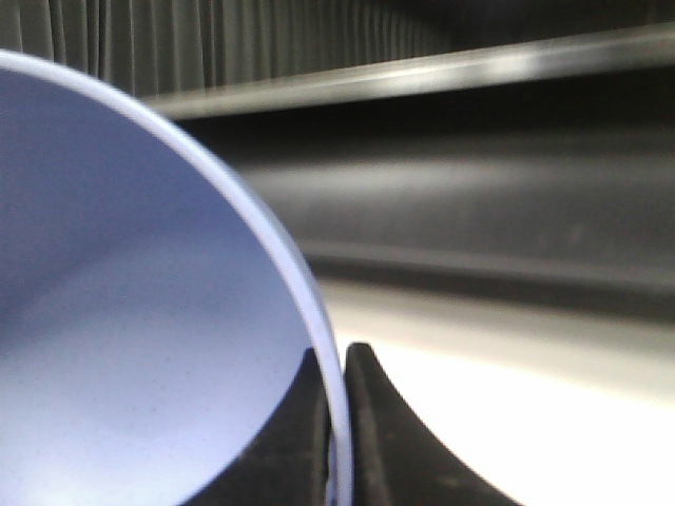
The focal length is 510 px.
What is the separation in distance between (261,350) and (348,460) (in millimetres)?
56

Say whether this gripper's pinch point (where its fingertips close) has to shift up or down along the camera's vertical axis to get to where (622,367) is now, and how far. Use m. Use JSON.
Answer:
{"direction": "down", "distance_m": 0.041}

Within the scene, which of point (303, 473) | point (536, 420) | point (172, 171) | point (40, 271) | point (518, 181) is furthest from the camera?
point (536, 420)

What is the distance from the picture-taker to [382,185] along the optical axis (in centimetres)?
34.9

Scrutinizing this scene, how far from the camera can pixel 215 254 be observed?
0.140 metres

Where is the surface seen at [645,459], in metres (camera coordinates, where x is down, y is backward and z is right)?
(0.123, -0.295, 0.173)

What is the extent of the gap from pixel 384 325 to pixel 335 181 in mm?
115

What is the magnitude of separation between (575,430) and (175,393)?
26.3cm

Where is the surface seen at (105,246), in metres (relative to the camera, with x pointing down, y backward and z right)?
(0.001, -0.148, -0.067)

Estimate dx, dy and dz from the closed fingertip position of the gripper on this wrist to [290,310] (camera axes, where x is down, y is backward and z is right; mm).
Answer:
(-14, -17, -14)

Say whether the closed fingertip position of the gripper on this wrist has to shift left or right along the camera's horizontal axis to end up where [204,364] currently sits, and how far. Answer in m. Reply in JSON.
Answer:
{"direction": "left", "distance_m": 0.040}

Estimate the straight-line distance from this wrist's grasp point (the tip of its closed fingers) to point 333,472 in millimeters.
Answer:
26

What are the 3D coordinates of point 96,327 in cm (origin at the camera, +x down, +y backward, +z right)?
(2.5, -15.2, -7.1)

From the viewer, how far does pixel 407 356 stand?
0.383 metres

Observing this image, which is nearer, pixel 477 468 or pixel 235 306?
pixel 235 306

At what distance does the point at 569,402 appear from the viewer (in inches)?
12.57

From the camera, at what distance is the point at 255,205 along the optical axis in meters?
0.096

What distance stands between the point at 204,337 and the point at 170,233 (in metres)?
0.031

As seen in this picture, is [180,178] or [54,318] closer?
[180,178]

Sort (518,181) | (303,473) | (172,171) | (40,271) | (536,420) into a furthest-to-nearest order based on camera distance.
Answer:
(536,420), (518,181), (40,271), (172,171), (303,473)

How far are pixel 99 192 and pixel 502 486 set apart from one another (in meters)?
0.317

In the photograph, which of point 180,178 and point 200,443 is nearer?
point 180,178

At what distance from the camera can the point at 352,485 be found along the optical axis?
9.1 centimetres

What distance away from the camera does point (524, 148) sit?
304mm

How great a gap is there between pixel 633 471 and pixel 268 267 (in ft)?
0.917

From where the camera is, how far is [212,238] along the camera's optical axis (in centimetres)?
13.7

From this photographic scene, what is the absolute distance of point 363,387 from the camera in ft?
0.301
